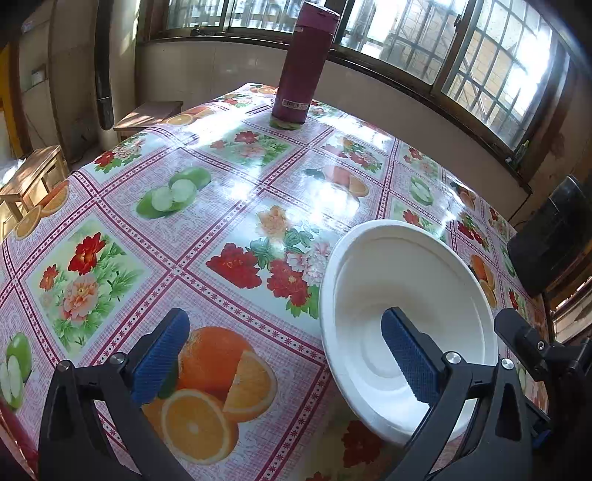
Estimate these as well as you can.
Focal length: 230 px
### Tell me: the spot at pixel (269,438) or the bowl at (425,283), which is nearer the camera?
The spot at pixel (269,438)

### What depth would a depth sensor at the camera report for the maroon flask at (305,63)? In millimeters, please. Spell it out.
Two hundred seventy-nine millimetres

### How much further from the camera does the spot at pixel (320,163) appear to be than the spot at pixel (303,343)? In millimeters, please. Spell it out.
One hundred forty-five millimetres

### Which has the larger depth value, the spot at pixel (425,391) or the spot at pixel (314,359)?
The spot at pixel (314,359)

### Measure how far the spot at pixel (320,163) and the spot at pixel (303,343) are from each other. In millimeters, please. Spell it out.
Two hundred twenty-six millimetres

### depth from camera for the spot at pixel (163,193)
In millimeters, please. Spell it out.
One hundred ninety-three millimetres

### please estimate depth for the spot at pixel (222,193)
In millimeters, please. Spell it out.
Two hundred ten millimetres

